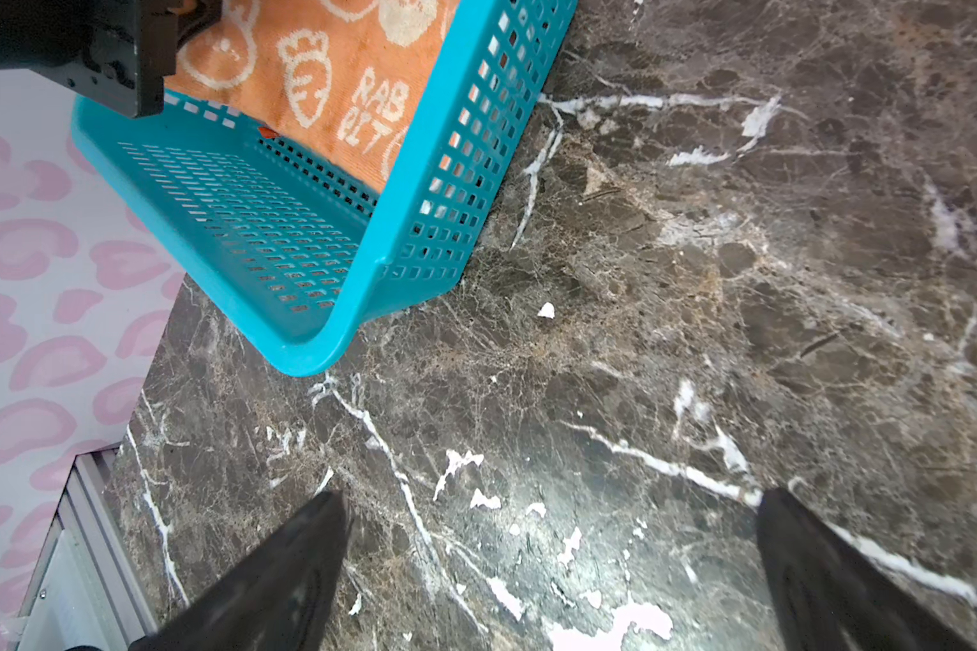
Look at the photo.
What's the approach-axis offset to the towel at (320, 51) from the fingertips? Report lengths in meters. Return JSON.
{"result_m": 0.265}
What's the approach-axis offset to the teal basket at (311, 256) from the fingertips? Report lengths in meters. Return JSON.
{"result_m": 0.176}
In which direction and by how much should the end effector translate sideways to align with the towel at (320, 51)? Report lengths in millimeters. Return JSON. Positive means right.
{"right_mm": -154}
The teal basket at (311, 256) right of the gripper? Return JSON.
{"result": false}
